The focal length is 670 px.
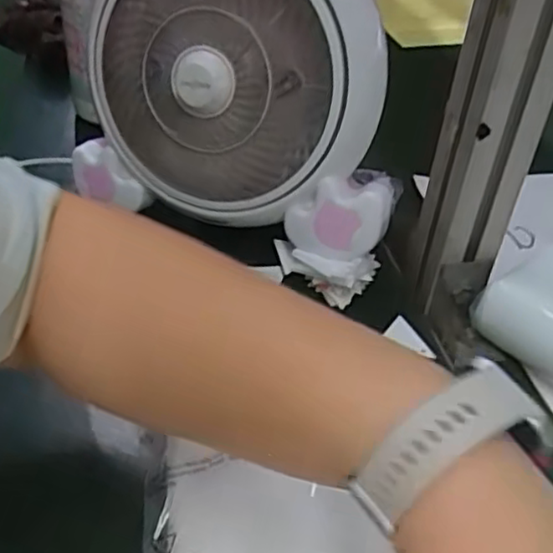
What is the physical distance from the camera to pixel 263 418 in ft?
0.822

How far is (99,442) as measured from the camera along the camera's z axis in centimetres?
40.2

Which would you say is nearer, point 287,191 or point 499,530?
point 499,530

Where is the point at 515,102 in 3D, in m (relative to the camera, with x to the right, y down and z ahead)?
(0.128, -0.094, 0.373)

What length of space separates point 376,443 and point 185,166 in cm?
30.5

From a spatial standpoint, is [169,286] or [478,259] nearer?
[169,286]

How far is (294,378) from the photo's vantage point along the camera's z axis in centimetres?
24.0

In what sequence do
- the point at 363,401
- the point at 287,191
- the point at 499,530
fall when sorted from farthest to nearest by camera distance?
the point at 287,191
the point at 363,401
the point at 499,530

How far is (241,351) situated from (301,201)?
0.237 metres

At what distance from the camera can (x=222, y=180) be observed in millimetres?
478

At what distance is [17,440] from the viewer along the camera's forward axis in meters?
0.405

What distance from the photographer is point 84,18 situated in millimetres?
574

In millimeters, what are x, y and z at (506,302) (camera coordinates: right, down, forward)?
(143, 16, 442)

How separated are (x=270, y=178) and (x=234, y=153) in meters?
0.031

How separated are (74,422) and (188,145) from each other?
203mm

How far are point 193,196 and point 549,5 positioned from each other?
0.857 ft

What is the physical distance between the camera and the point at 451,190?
441 millimetres

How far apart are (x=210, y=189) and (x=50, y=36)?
36.8 cm

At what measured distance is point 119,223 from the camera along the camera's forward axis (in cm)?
28.9

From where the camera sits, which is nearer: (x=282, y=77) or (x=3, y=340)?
(x=3, y=340)

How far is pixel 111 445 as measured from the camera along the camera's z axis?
0.400m

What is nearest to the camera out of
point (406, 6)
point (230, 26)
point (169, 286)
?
point (169, 286)

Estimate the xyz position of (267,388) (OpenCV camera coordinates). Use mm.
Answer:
(-4, 40, 247)
